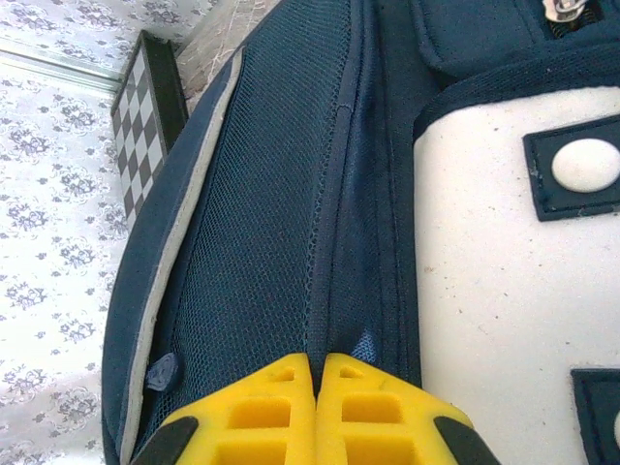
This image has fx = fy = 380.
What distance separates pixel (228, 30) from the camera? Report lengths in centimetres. approx. 44.4 centimeters
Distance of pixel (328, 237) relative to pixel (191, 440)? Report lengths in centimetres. approx. 6.0 centimeters
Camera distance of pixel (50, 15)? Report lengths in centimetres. approx. 51.1 centimeters
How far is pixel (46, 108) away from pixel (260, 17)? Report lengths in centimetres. approx. 42.1 centimeters
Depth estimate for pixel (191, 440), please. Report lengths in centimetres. approx. 5.8 centimeters
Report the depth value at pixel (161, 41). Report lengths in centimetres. approx. 56.3 centimeters
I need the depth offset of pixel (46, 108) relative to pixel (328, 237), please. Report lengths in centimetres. approx. 49.3 centimeters
